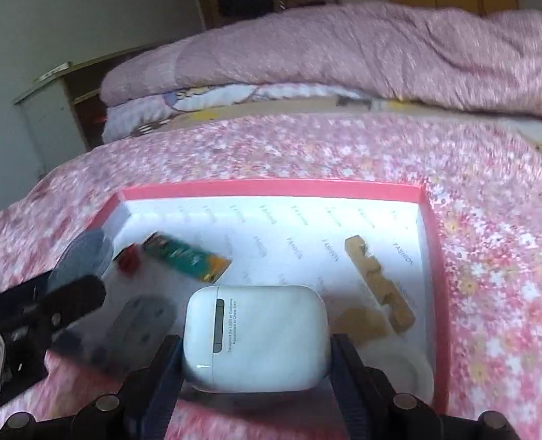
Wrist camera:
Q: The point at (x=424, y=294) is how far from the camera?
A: Around 183 millimeters.
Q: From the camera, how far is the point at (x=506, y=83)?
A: Around 423 millimeters.
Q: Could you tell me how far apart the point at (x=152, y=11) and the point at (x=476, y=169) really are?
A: Around 2778 millimeters.
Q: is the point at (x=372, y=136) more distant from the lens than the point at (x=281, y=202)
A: Yep.
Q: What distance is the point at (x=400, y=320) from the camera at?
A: Around 168 millimeters.
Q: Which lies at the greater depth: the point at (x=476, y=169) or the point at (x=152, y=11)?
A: The point at (x=152, y=11).
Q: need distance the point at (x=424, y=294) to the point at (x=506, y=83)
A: Around 508 millimeters.
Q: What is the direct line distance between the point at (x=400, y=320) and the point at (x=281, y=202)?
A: Around 134 millimeters.
